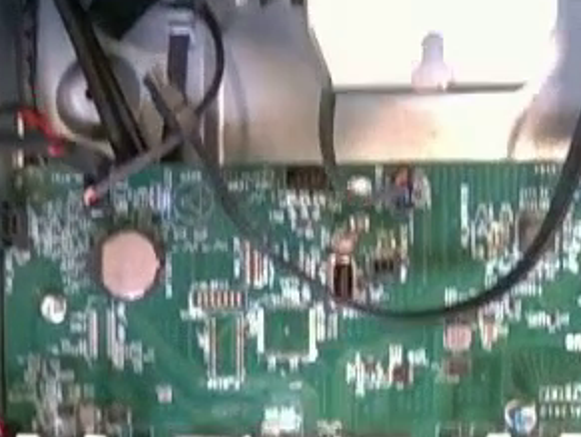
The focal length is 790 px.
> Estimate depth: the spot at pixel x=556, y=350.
It's about 0.239 m away.
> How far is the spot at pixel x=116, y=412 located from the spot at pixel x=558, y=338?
About 0.136 m apart.
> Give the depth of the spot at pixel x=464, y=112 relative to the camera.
Close to 0.254 m.
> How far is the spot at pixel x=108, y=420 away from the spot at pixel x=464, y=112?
That's roughly 0.147 m.
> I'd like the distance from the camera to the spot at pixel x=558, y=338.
That's 0.239 m.
